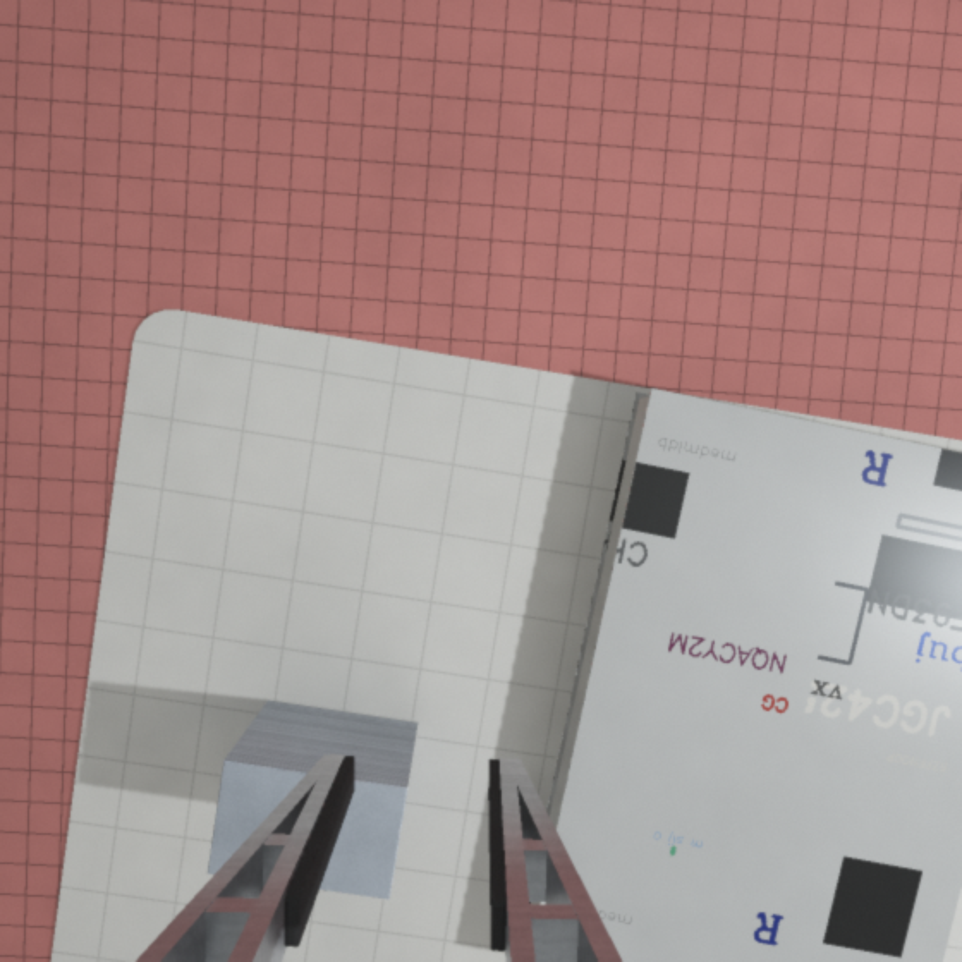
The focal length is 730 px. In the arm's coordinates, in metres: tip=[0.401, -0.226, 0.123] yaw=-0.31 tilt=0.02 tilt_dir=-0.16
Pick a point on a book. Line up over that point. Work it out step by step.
Book: at (770, 694)
Going straight down, the gripper lands at: (442, 607)
Error right in the picture ≈ 0.114 m
Error up in the picture ≈ -0.023 m
Picture right, in the arm's axes = (cos(yaw), sin(yaw)) = (cos(-0.31), sin(-0.31)) = (0.952, -0.305)
Picture up, in the arm's axes = (-sin(yaw), cos(yaw)) = (0.305, 0.952)
Move = error right × picture right + error up × picture up = 0.114 × (0.952, -0.305) + (-0.023) × (0.305, 0.952) = (0.102, -0.057) m
Target = tip + move = (0.401, -0.226) + (0.102, -0.057) = (0.503, -0.283) m
Distance to move = √(0.102² + (-0.057)²) = 0.117 m
Lined up before the move (within 0.02 m)? 0.117 ≥ 0.02, so no
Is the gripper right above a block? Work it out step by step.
Block: at (287, 758)
Going straight down, the gripper lands at: (442, 607)
Error right in the picture ≈ -0.046 m
Error up in the picture ≈ -0.038 m
Picture right, in the arm's axes = (cos(yaw), sin(yaw)) = (cos(-0.31), sin(-0.31)) = (0.952, -0.305)
Picture up, in the arm's axes = (-sin(yaw), cos(yaw)) = (0.305, 0.952)
Move = error right × picture right + error up × picture up = -0.046 × (0.952, -0.305) + (-0.038) × (0.305, 0.952) = (-0.055, -0.022) m
Target = tip + move = (0.401, -0.226) + (-0.055, -0.022) = (0.346, -0.248) m
Distance to move = √((-0.055)² + (-0.022)²) = 0.059 m
Lined up (within 0.02 m)? 0.059 ≥ 0.02, so no
